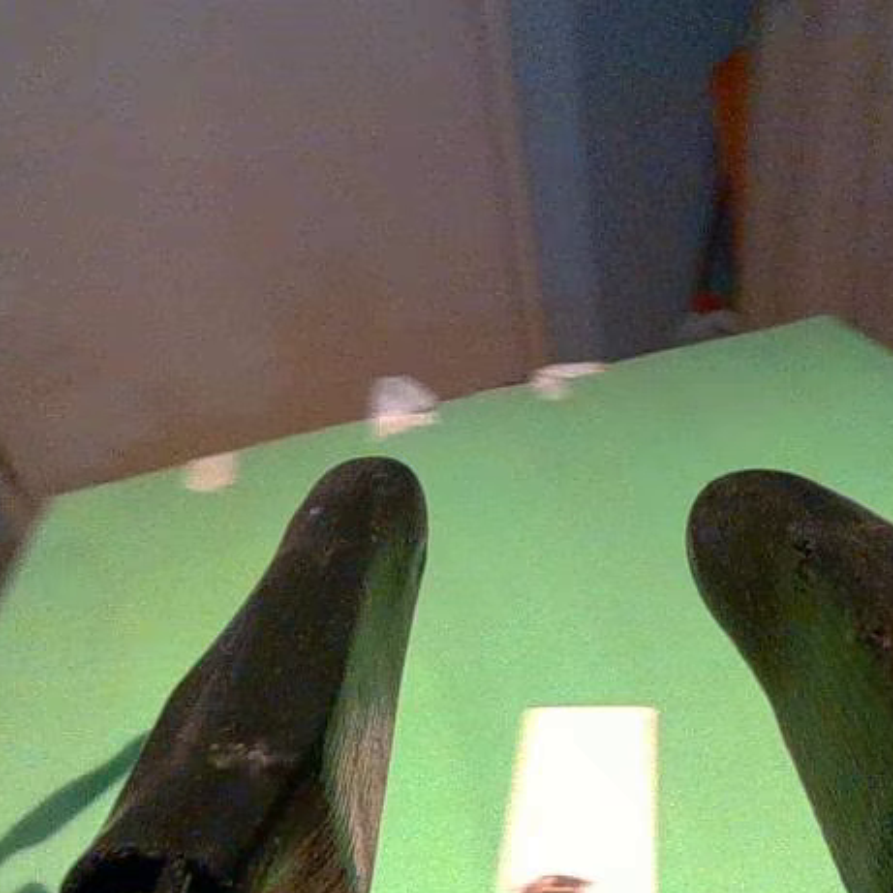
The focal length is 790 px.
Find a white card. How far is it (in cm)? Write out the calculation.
Pixel: (580, 800)
Endpoints: (577, 706), (577, 878)
Apparent span = 878 − 706 = 172 px
Physical span ≈ 6.4 cm
Depth = focal length × physical span ÷ apparent span = 790 × 6.4 ÷ 172 = 29.4 cm
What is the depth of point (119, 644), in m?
0.392
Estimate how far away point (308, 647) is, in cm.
6.3
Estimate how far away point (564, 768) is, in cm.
28.9
